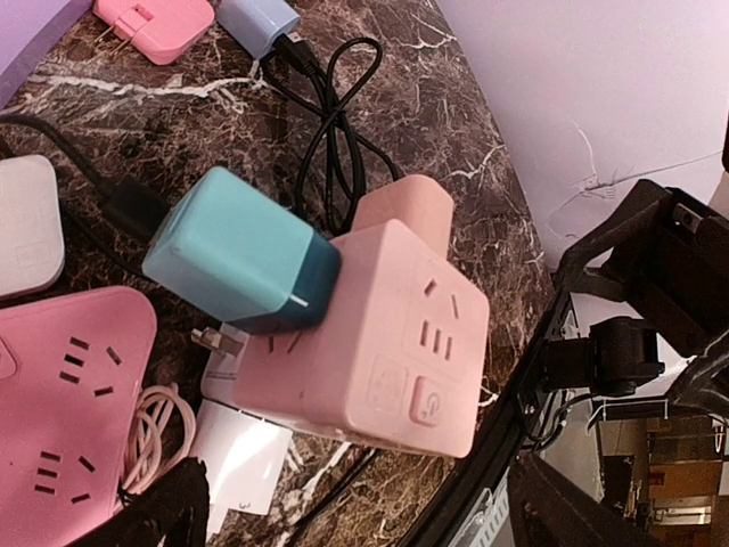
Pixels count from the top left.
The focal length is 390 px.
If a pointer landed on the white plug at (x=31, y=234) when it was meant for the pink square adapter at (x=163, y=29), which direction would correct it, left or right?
right
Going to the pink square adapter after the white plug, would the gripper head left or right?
right
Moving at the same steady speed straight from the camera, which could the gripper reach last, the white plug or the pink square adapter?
the pink square adapter
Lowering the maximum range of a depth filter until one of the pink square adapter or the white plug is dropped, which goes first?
the pink square adapter
